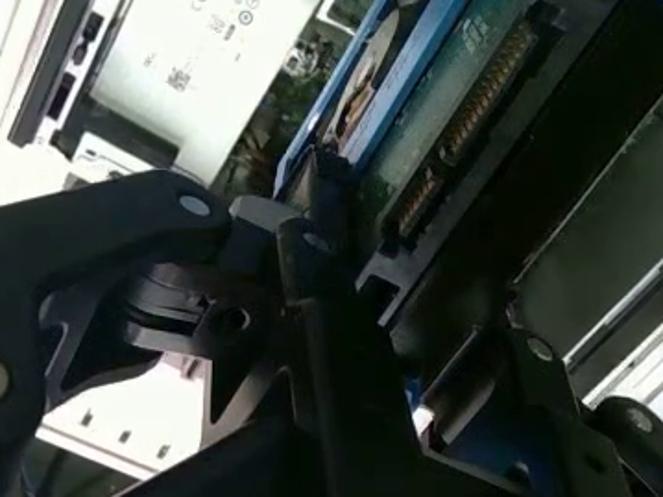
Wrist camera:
What distance separates point (314,466) from the camera, in centimeters? Spell it out. -> seven centimetres
What distance separates point (396,24) from the camera, in centimeters? Spell it out. -> nineteen centimetres
What distance separates point (516,372) from the camera, in centimeters? Spell it out. -> twelve centimetres
What distance separates point (394,95) from the camera, in centimeters? Spell it out. -> sixteen centimetres
What distance separates point (658,230) from the camera, in centimeters? Spell it out. -> forty-three centimetres
What distance separates point (392,457) from the camera, in centimeters? Spell it out. -> eight centimetres
